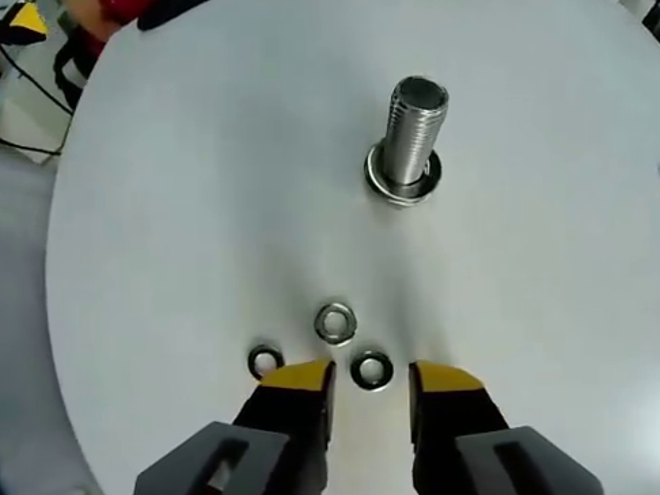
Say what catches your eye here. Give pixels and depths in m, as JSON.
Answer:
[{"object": "white table", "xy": [185, 151], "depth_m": 0.166}]

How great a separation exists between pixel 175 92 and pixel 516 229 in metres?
0.259

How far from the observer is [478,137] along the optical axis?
0.147m

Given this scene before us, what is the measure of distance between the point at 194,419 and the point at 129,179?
0.535 feet

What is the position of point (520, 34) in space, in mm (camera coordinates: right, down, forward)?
(175, -204, 171)

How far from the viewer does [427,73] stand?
162 mm

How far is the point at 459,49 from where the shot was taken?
0.167m

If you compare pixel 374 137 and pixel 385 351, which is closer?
pixel 385 351

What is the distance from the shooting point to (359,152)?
0.497 ft

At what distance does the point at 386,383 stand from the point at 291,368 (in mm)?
52

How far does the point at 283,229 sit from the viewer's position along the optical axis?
0.145 metres

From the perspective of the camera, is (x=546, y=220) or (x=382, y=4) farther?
(x=382, y=4)

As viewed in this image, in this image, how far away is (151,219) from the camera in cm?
15.7

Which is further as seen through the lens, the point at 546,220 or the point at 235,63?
the point at 235,63

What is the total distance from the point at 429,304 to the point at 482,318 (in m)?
0.029

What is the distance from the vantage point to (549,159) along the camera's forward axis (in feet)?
0.458

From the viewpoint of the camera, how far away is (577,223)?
0.421 ft

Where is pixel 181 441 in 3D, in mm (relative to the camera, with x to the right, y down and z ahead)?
(-91, 114, 124)
